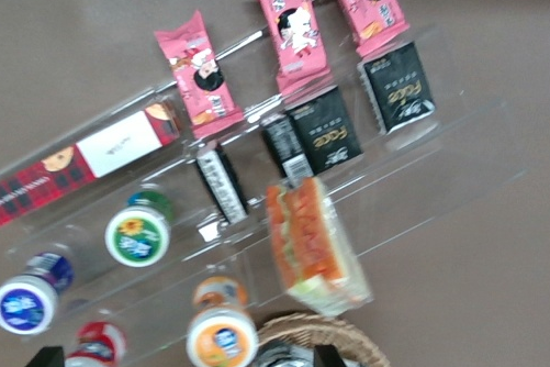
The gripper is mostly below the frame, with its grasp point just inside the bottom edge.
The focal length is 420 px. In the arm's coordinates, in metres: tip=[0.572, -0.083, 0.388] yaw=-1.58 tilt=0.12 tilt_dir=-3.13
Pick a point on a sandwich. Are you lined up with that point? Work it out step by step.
Sandwich: pixel (314, 246)
Spot straight below the gripper: (209, 192)
Gap right in the picture ≈ 0.082 m
Gap up in the picture ≈ -0.024 m
Picture right, in the arm's axes = (cos(yaw), sin(yaw)) = (cos(-1.58), sin(-1.58)) = (-0.009, -1.000)
Picture up, in the arm's axes = (-sin(yaw), cos(yaw)) = (1.000, -0.009)
Move = gap right × picture right + gap up × picture up = 0.082 × (-0.009, -1.000) + (-0.024) × (1.000, -0.009) = (-0.025, -0.082) m
Target = tip + move = (0.572, -0.083) + (-0.025, -0.082) = (0.547, -0.165) m
Distance to move = √((-0.025)² + (-0.082)²) = 0.086 m
Lined up (within 0.02 m)? 0.086 ≥ 0.02, so no
